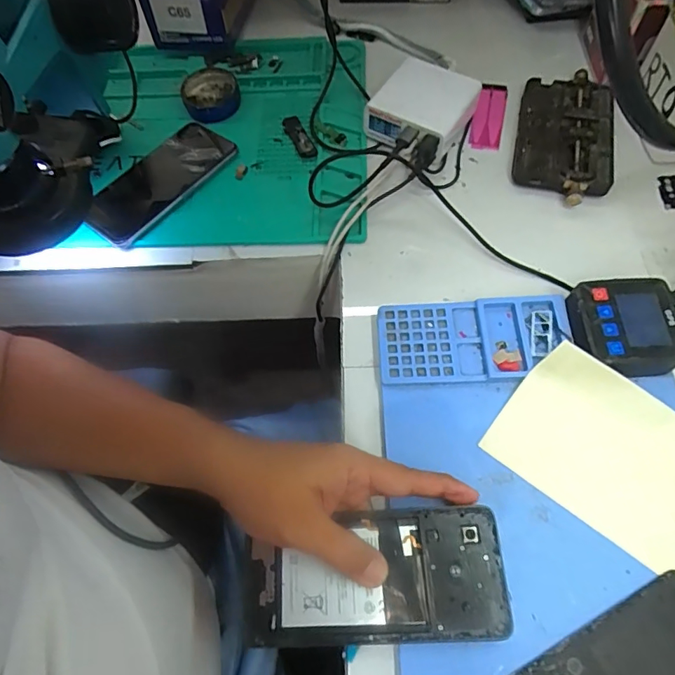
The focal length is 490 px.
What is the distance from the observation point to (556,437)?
368 mm

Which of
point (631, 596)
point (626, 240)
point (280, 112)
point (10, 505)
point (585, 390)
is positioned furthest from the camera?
point (280, 112)

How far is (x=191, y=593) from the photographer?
0.396m

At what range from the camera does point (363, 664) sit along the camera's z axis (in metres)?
0.306

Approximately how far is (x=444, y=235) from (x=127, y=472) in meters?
0.335

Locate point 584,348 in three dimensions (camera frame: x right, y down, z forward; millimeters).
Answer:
(177, 8, 349)

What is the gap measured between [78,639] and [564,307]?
410 millimetres

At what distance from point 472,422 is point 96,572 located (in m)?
0.284

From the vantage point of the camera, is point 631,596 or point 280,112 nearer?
point 631,596

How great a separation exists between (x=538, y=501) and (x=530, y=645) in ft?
0.286

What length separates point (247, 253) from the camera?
457 millimetres

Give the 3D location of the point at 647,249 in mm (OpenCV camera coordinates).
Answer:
(273, -77, 430)

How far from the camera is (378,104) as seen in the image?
0.477 meters

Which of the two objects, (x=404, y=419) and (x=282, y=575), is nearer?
(x=282, y=575)

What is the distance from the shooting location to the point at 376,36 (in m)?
0.586

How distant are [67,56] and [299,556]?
406mm

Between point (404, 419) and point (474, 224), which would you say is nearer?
point (404, 419)

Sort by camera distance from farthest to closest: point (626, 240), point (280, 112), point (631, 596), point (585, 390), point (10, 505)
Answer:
point (280, 112) → point (626, 240) → point (585, 390) → point (631, 596) → point (10, 505)

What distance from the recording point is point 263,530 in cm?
30.0

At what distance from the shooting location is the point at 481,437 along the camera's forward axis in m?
0.357

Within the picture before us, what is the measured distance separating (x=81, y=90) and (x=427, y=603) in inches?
18.11

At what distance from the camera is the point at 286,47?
57.9 cm

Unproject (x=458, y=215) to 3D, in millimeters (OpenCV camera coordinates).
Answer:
(116, -118, 468)
